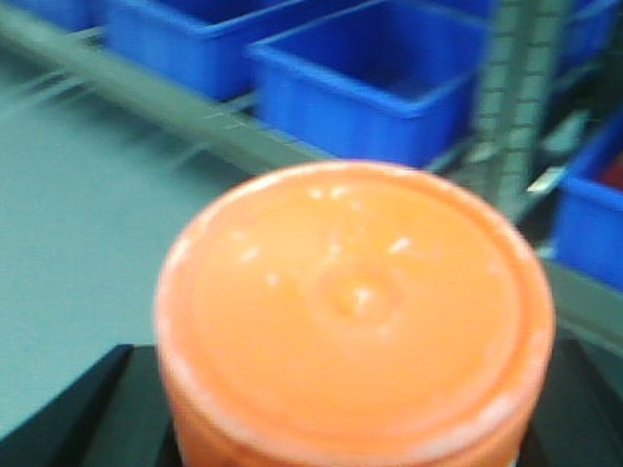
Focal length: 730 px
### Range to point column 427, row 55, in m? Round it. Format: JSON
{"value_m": 1.59}

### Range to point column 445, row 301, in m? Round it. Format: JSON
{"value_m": 0.10}

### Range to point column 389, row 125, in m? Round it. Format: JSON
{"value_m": 1.21}

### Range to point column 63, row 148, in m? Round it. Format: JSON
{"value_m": 1.89}

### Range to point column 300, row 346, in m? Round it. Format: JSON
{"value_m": 0.09}

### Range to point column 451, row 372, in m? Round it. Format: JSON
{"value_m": 0.09}

